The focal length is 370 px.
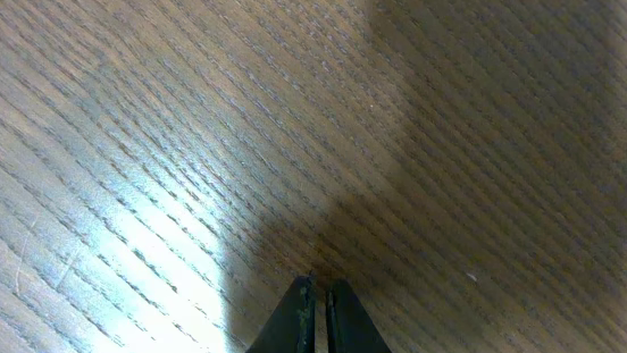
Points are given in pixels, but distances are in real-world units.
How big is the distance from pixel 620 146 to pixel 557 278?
0.04m

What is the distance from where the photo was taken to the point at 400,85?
96 millimetres

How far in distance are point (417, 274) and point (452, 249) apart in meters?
0.01

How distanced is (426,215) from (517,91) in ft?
0.14

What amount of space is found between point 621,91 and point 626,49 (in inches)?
0.45

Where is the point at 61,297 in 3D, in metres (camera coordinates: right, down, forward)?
(-0.066, 0.032, 0.098)

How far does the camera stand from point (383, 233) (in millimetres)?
100

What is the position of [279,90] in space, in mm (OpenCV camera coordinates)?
(-9, -22, 95)

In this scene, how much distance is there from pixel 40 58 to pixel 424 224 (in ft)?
0.35

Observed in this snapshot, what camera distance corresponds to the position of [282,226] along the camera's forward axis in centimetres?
9.9

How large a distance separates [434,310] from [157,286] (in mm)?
75

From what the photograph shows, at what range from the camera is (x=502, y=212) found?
0.330ft

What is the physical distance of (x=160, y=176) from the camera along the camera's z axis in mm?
96

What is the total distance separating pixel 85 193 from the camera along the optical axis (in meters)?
0.10

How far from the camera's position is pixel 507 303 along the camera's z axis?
0.10 m

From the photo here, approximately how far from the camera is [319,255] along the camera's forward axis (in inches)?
3.93

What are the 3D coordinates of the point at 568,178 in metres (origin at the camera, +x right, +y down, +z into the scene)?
(0.071, 0.001, 0.100)

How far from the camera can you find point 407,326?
0.10 meters
